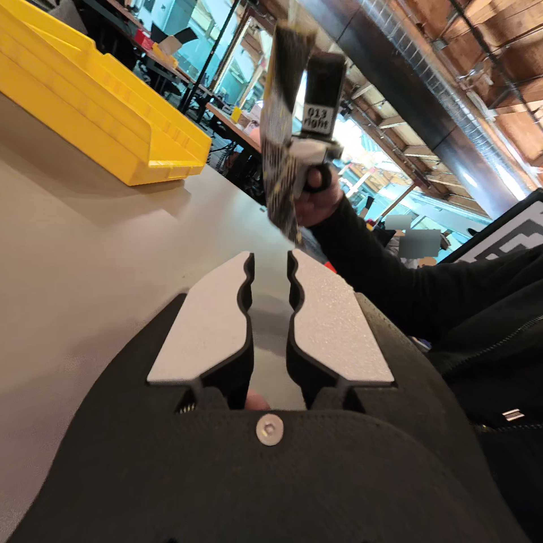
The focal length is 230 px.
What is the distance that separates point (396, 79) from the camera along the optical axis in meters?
3.31

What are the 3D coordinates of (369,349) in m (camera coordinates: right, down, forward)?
(0.030, 0.024, 0.070)

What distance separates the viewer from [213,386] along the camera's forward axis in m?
0.07

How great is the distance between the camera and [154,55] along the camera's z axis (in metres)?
2.53

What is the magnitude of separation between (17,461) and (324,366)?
164mm

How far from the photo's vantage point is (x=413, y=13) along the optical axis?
2.93 meters

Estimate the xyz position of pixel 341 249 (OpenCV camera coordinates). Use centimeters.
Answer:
(12.0, -3.8, 39.1)

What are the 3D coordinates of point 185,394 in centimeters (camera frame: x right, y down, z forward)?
(-2.3, 3.2, 6.0)

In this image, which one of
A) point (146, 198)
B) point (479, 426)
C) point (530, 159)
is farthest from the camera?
point (530, 159)

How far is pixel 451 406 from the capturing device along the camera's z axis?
5.6cm

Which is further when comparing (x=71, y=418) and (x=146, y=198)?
(x=146, y=198)

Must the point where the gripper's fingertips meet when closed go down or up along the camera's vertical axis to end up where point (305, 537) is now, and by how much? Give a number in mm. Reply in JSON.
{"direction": "down", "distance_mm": 53}

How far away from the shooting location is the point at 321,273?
0.344ft

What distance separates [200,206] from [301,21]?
597.9cm

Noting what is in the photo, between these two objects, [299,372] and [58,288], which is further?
[58,288]

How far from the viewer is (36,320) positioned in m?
0.16

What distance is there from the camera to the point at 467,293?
0.39m

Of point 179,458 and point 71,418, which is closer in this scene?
point 179,458

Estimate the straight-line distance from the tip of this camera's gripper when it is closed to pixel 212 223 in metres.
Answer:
0.34

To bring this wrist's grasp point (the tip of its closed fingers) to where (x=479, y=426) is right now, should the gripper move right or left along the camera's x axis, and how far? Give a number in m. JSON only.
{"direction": "right", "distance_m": 0.208}

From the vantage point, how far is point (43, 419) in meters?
0.13

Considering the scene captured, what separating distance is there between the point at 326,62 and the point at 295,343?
0.32 meters

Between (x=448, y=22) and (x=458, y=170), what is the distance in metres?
2.01

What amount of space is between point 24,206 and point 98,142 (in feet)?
0.53

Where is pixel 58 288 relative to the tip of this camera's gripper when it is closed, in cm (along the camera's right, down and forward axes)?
(-17.0, 2.4, 4.0)

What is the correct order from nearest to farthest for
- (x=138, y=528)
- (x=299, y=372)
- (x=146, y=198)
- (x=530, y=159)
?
1. (x=138, y=528)
2. (x=299, y=372)
3. (x=146, y=198)
4. (x=530, y=159)

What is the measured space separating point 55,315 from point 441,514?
228 mm
